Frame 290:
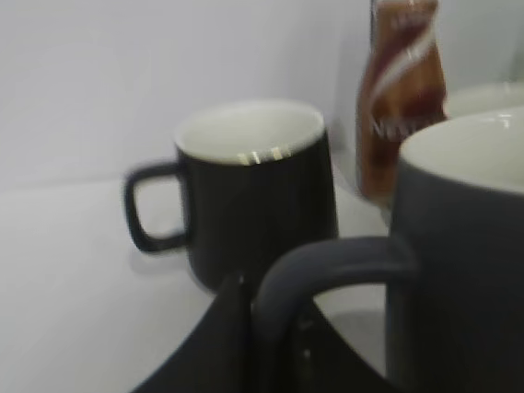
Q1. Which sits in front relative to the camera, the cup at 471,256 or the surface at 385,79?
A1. cup at 471,256

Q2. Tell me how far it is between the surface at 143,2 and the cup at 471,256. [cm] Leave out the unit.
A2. 32.7

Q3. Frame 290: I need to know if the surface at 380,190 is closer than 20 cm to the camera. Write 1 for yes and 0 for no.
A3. 0

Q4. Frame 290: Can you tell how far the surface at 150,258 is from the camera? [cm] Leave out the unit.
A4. 28.7

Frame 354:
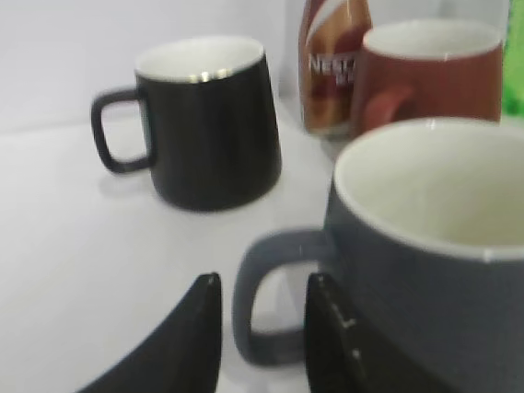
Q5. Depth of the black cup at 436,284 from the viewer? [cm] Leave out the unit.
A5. 12.4

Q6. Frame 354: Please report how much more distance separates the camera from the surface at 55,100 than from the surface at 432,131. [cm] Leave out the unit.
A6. 23.9

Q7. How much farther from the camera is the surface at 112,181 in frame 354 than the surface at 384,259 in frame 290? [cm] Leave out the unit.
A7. 24.0

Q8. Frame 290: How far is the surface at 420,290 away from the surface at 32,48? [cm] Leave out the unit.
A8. 35.4

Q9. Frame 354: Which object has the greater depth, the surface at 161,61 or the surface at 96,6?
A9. surface at 96,6

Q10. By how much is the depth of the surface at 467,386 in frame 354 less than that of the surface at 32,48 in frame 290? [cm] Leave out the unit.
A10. 20.9

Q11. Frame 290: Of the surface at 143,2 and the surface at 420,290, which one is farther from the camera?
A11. surface at 143,2

